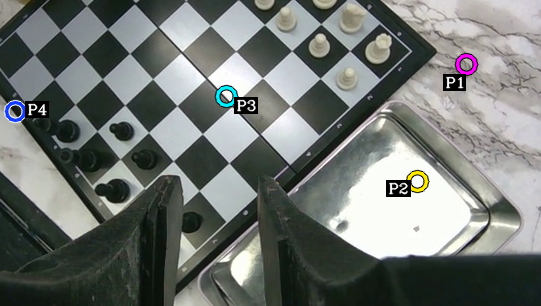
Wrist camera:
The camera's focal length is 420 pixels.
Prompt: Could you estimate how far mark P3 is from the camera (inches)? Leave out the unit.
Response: 13.0

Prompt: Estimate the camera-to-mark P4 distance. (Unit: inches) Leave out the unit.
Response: 13.4

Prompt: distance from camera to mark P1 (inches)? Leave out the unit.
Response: 13.3

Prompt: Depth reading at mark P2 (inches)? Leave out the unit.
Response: 12.8

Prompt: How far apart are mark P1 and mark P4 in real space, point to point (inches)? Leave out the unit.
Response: 14.7

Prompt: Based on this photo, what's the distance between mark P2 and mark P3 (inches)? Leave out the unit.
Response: 6.3

